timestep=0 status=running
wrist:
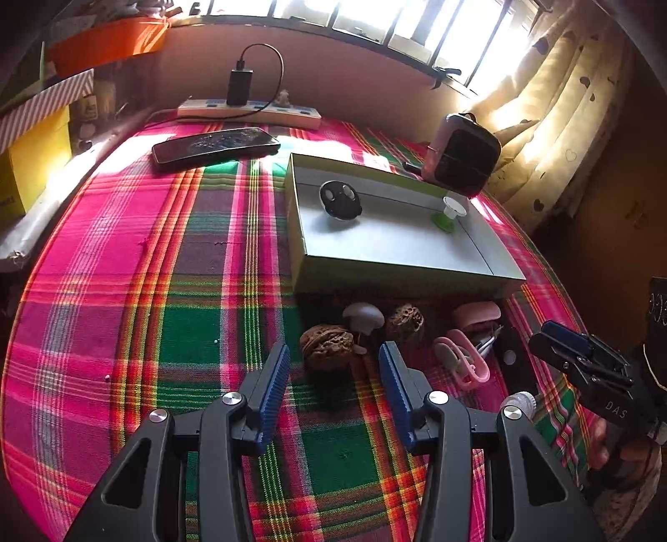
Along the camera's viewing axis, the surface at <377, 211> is 10.4 in out.
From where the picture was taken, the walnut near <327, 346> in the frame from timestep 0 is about 5.1 in away.
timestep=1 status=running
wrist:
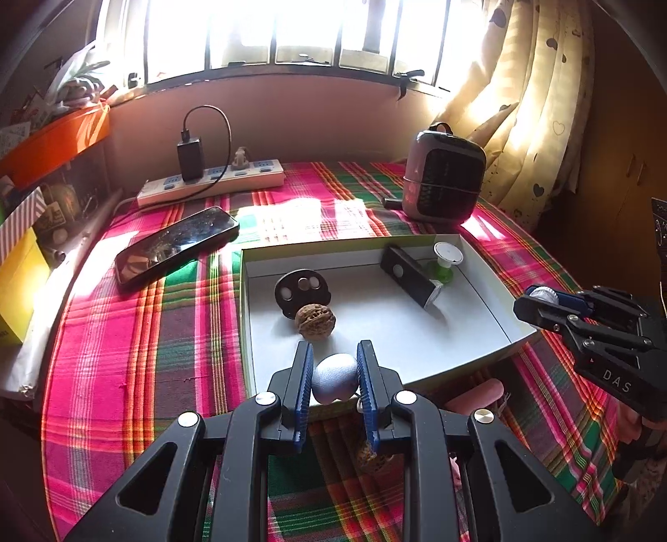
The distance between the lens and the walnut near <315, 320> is 7.2 in.
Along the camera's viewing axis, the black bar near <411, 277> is 9.1 in out.
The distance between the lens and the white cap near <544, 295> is 5.5 in.
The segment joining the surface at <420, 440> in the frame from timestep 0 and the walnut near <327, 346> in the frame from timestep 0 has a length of 2.9 in.
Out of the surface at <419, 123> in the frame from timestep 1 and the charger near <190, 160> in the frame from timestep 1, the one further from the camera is the surface at <419, 123> in the frame from timestep 1.
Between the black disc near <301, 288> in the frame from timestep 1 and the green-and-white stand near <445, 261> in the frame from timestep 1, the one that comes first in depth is the black disc.
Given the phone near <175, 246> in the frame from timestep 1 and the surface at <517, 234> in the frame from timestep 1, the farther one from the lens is the surface at <517, 234> in the frame from timestep 1.
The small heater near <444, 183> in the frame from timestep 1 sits 11.9 in from the camera.
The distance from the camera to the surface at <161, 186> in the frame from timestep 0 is 7.8 in.
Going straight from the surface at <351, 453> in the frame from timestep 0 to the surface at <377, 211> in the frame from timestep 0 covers 8.9 in.
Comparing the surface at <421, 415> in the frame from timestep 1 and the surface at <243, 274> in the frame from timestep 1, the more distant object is the surface at <243, 274> in the frame from timestep 1.
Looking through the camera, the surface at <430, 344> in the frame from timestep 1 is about 8.1 in away.
